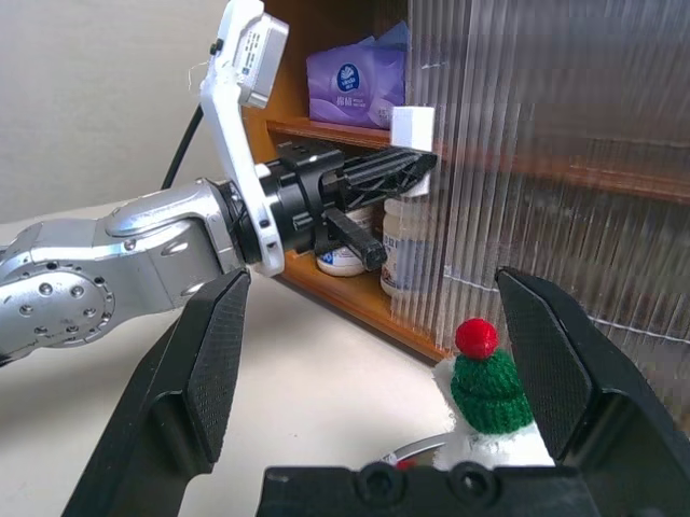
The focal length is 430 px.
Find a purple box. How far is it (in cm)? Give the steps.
Location: (356, 80)
Edge pixels: (354, 125), (356, 45)
Span in pixels = sqrt((356 - 354)^2 + (125 - 45)^2) = 80 px
Actual span ≈ 5.7 cm
Depth = focal length * actual span / span in pixels = 430 * 5.7 / 80 = 30.6 cm
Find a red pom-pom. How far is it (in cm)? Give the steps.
Location: (475, 336)
Edge pixels: (456, 338), (497, 338)
Span in pixels = 497 - 456 = 41 px
Actual span ≈ 1.4 cm
Depth = focal length * actual span / span in pixels = 430 * 1.4 / 41 = 14.7 cm
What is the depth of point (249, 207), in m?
0.200
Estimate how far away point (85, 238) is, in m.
0.191
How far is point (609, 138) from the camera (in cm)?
20.0
